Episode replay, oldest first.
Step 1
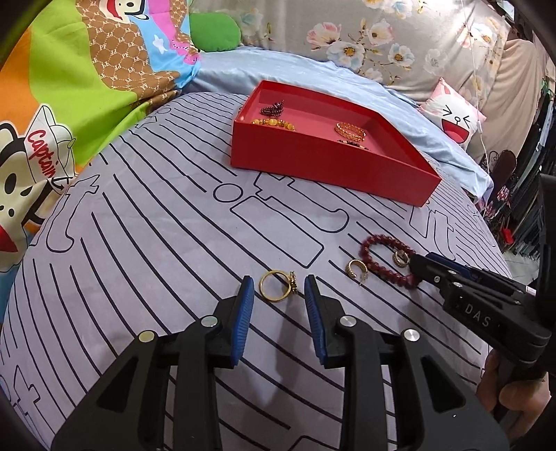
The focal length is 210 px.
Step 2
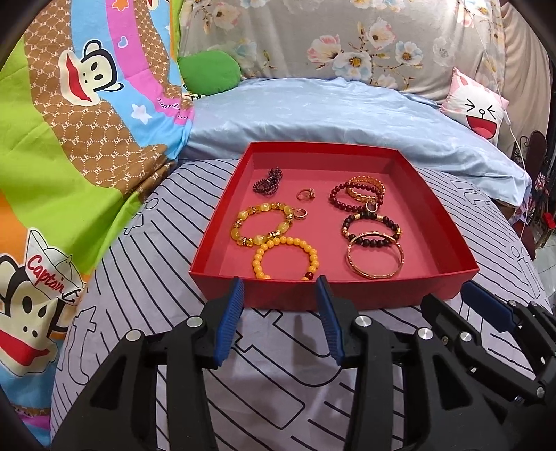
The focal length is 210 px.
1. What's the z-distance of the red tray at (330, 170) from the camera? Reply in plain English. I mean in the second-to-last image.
The red tray at (330, 170) is at a depth of 20.1 centimetres.
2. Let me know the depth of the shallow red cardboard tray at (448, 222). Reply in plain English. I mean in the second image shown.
The shallow red cardboard tray at (448, 222) has a depth from the camera of 17.0 centimetres.
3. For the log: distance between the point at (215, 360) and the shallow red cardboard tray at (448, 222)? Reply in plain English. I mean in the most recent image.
A straight line from the point at (215, 360) to the shallow red cardboard tray at (448, 222) would be 23.2 centimetres long.
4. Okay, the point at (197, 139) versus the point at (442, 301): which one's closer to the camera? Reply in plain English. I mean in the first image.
The point at (197, 139) and the point at (442, 301) differ in depth, and the closer of them is the point at (442, 301).
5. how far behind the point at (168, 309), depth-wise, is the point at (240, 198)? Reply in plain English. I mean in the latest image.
Measured from the camera, the point at (240, 198) sits behind the point at (168, 309) by 9.7 centimetres.
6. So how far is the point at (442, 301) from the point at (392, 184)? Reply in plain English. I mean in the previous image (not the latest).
The Euclidean distance from the point at (442, 301) to the point at (392, 184) measures 13.5 centimetres.
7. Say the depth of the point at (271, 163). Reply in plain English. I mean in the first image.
From the look of it, the point at (271, 163) is 19.8 centimetres from the camera.
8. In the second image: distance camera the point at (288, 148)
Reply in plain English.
From where the picture was taken, the point at (288, 148) is about 31.1 centimetres away.
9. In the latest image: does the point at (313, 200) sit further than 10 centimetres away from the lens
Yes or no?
yes
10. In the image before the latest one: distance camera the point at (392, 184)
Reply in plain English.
The camera's distance to the point at (392, 184) comes out to 20.8 centimetres.
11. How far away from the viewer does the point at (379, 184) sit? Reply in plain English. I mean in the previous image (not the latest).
The camera is separated from the point at (379, 184) by 20.9 centimetres.
